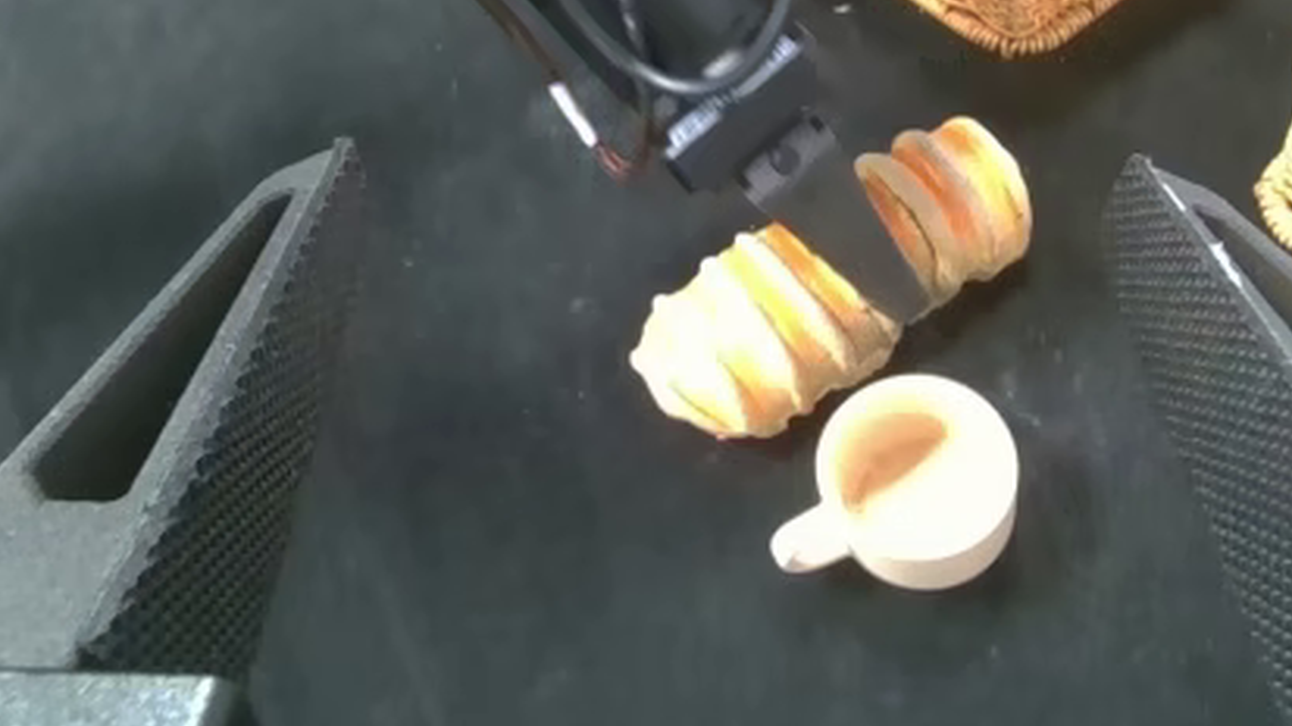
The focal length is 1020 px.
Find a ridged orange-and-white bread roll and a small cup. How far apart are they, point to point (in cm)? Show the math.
Ridged orange-and-white bread roll: pixel (768, 336), depth: about 33.2 cm
Small cup: pixel (921, 464), depth: about 31.6 cm
Difference across the image: about 6.0 cm
Depth difference = 33.2 - 31.6 = 1.6 cm
Straight-line distance = sqrt(difference across the image^2 + depth difference^2) = sqrt(6.0^2 + 1.6^2) = 6.2 cm
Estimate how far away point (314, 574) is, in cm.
36.5
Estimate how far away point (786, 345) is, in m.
0.329
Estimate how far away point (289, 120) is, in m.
0.507
